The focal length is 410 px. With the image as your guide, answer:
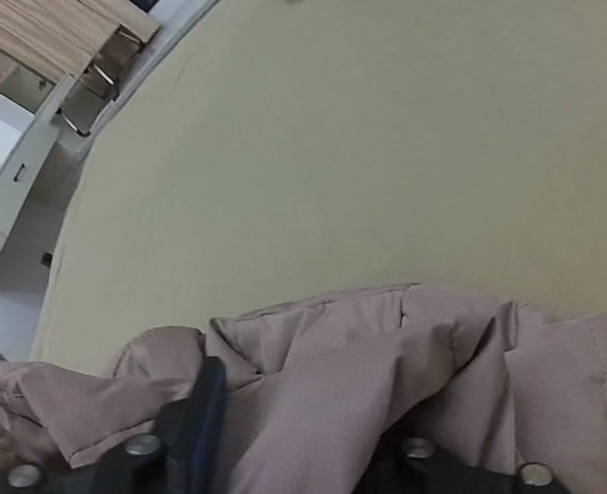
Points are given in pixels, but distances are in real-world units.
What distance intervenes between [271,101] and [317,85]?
0.08 m

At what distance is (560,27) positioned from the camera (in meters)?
0.22

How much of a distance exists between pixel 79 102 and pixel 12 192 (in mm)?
941

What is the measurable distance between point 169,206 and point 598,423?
0.51 meters

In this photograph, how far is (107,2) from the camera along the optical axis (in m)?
2.05

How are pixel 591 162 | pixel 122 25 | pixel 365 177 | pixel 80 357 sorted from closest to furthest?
pixel 591 162
pixel 365 177
pixel 80 357
pixel 122 25

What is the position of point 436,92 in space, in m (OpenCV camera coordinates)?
(0.100, -0.115, 0.278)

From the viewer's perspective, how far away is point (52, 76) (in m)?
2.25

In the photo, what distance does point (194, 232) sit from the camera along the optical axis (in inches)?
16.70

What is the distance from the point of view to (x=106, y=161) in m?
0.99

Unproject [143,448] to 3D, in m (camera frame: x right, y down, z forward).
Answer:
(-0.032, 0.040, 0.070)

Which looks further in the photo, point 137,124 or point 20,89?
point 20,89

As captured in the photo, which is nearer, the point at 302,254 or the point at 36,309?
the point at 302,254

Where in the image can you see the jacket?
(343, 401)

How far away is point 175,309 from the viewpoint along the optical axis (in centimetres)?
37.5

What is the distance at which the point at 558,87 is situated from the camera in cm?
20.5

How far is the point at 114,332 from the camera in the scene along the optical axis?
1.472 ft

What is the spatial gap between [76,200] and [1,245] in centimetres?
68.3
